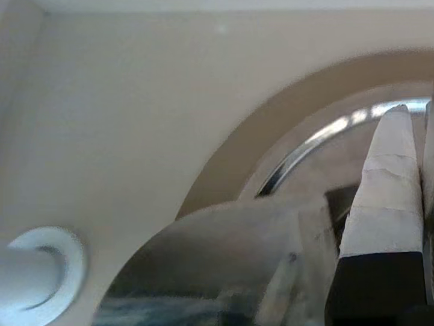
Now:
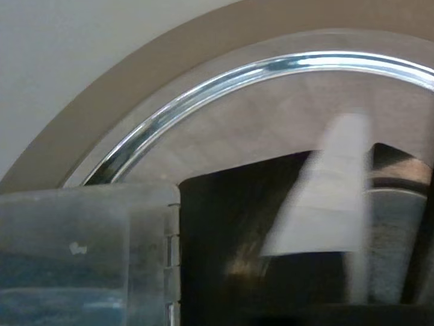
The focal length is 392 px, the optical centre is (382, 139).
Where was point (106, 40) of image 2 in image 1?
[243, 90]
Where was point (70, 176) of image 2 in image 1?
[243, 189]
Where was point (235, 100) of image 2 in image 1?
[353, 135]
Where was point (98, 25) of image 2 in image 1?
[234, 79]
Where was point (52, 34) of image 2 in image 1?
[197, 86]
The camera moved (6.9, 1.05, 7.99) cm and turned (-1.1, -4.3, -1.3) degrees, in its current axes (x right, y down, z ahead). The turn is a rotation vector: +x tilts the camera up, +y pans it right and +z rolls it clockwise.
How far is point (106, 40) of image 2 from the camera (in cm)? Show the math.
Same point in image 1: (243, 90)
Lens distortion: too large to triangulate
Depth ≈ 20.5 cm
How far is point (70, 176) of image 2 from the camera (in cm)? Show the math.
Same point in image 1: (243, 189)
Lens distortion: too large to triangulate
Depth ≈ 17.3 cm
